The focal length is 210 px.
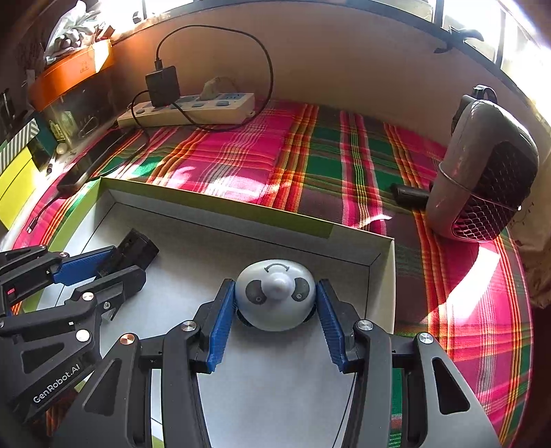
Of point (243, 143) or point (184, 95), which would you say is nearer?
point (243, 143)

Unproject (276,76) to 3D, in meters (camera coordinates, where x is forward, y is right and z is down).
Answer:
(0.303, 0.002, -0.255)

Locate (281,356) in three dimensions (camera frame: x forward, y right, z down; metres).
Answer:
(0.102, 0.003, 0.073)

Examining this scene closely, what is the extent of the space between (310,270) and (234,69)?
36.7 cm

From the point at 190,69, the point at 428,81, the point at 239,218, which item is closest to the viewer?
the point at 239,218

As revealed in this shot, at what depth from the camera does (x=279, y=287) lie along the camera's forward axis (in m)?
0.100

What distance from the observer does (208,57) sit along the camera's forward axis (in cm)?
29.1

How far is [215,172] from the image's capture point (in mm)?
197

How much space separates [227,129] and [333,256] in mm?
212

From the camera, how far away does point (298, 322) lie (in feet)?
0.347

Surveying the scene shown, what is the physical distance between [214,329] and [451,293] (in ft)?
0.574

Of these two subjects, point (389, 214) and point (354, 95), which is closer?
point (389, 214)

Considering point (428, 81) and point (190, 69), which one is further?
point (190, 69)

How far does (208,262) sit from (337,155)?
0.585ft

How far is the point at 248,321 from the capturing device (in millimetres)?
109

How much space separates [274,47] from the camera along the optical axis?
26.3 cm

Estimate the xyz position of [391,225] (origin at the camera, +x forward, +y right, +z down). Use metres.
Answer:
(0.164, 0.100, 0.000)

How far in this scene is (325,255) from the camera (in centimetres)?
13.7

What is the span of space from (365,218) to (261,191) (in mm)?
92

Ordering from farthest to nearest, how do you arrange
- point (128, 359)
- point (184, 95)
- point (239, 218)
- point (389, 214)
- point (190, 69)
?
point (184, 95), point (190, 69), point (389, 214), point (239, 218), point (128, 359)

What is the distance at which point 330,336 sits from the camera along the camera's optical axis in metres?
0.080

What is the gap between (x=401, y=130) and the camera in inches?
11.48

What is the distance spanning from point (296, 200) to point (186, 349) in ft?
0.449
